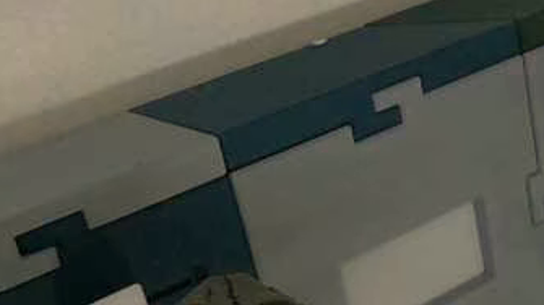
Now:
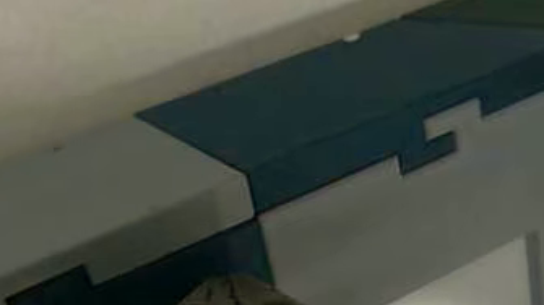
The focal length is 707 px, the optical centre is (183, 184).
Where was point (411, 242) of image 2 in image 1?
[367, 203]
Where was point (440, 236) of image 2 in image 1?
[393, 198]
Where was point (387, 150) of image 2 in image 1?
[341, 119]
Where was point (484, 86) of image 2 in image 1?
[424, 66]
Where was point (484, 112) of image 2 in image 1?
[426, 89]
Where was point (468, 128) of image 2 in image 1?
[412, 103]
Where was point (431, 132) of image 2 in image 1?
[379, 105]
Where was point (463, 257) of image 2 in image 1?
[416, 218]
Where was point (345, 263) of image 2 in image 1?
[308, 219]
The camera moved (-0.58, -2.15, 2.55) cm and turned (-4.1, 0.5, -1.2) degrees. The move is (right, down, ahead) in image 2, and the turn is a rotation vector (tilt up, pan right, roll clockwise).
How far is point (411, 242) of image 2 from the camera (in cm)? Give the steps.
Same point in image 1: (367, 203)
Lens distortion: small
With the camera's turn undone = (367, 203) rotated by (4.1, -0.5, 1.2) degrees = (361, 156)
Disparity in y = 156 - 242 = -86 px
Pixels from centre = 156 - 184 = -28 px
Depth = (focal length * move down - pixels from centre * move ahead) / disparity = (707 * (-2.15) - (-28) * 2.55) / (-86) = (-1520.05 - (-71.4)) / (-86) = -1448.65 / (-86) = 16.8 cm
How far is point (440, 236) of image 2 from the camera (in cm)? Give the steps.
Same point in image 1: (393, 198)
Lens distortion: small
With the camera's turn undone = (393, 198) rotated by (4.1, -0.5, 1.2) degrees = (387, 152)
Disparity in y = 152 - 236 = -84 px
Pixels from centre = 152 - 184 = -32 px
Depth = (focal length * move down - pixels from centre * move ahead) / disparity = (707 * (-2.15) - (-32) * 2.55) / (-84) = (-1520.05 - (-81.6)) / (-84) = -1438.45 / (-84) = 17.1 cm
